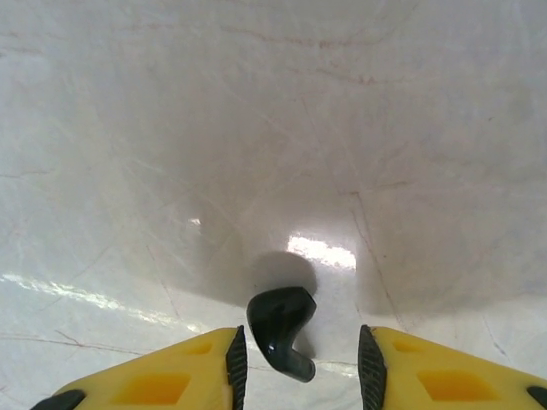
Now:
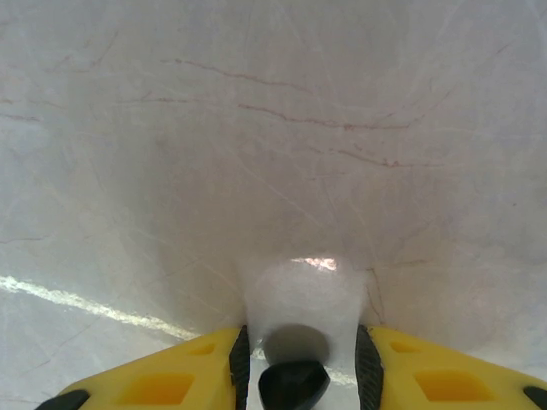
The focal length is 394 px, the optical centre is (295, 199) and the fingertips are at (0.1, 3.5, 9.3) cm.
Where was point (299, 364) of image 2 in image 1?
[288, 291]
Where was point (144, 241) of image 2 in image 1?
[141, 171]
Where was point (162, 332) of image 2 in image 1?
[161, 265]
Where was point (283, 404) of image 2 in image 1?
[274, 328]
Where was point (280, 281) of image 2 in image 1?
[269, 208]
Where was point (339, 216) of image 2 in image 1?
[321, 137]
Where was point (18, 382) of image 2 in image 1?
[34, 320]
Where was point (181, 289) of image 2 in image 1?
[178, 219]
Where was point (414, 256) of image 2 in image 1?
[396, 178]
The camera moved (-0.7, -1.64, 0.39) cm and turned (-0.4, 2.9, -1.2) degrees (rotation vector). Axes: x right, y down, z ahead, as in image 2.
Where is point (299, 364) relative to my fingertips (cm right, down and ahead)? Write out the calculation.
Match in image 1: (288, 291)
Lens distortion: small
Without the rotation = (288, 291) rotated by (0.4, -2.9, 1.2) degrees = (266, 288)
Shift in y = 288 - 364 = -76 px
Pixels from centre = 288 - 199 = 89 px
Depth = (focal length * move down - pixels from centre * move ahead) / shift = (394 * (-1.64) - 89 * 0.39) / (-76) = (-646.16 - 34.71) / (-76) = -680.87 / (-76) = 9.0 cm
Right of the camera = (x - centre x) * depth / focal length = (299 - 295) * 9.0 / 394 = 0.1 cm
Down from the camera = (y - centre y) * depth / focal length = (364 - 199) * 9.0 / 394 = 3.8 cm
From the fingertips = (right, down, depth) - fingertips = (0.1, 3.8, 9.0) - (0.1, 3.5, 9.3) = (0.0, 0.3, -0.3) cm
Would closing now pinch that exact spot? yes
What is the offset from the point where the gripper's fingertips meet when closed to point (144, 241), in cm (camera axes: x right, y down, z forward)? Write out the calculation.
Match in image 1: (141, 171)
Lens distortion: small
Without the rotation = (141, 171) rotated by (0.4, -2.9, 1.2) degrees = (118, 164)
Shift in y = 164 - 241 = -77 px
Pixels from centre = 164 - 199 = -35 px
Depth = (focal length * move down - pixels from centre * move ahead) / shift = (394 * (-1.64) - (-35) * 0.39) / (-77) = (-646.16 - (-13.65)) / (-77) = -632.51 / (-77) = 8.2 cm
Right of the camera = (x - centre x) * depth / focal length = (144 - 295) * 8.2 / 394 = -3.1 cm
Down from the camera = (y - centre y) * depth / focal length = (241 - 199) * 8.2 / 394 = 0.9 cm
From the fingertips = (right, down, depth) - fingertips = (-3.1, 0.9, 8.2) - (0.1, 3.5, 9.3) = (-3.2, -2.6, -1.1) cm
Would closing now pinch that exact spot? no
